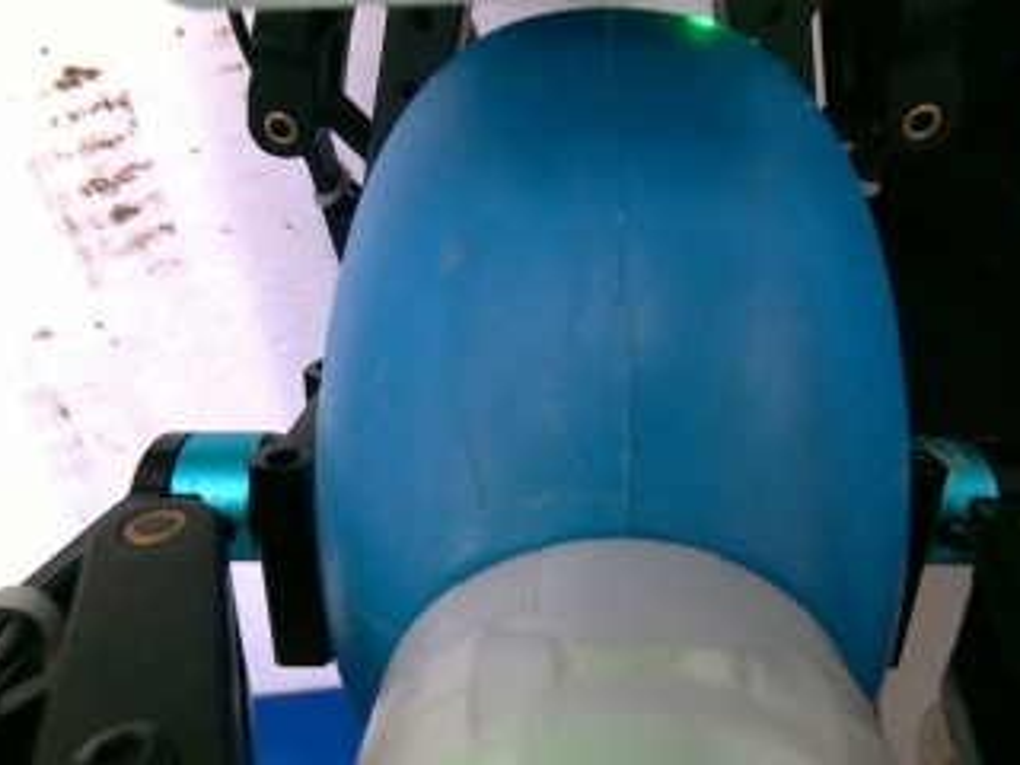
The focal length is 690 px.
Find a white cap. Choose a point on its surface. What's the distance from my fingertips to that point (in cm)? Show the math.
Where the fingertips would meet: at (563, 428), depth ~ 11.4 cm
White cap: at (619, 651), depth ~ 5.3 cm
Forward = object depth - fingertip depth = 5.3 - 11.4 = -6.1 cm
Right of the fingertips ~ -0.1 cm
Down from the fingertips ~ 1.3 cm
Distance = sqrt(forward**2 + right**2 + down**2) = sqrt((-6.1)**2 + (-0.1)**2 + 1.3**2) = 6.2 cm
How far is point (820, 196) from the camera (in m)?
0.073
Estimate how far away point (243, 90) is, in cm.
22.8
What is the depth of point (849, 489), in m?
0.068
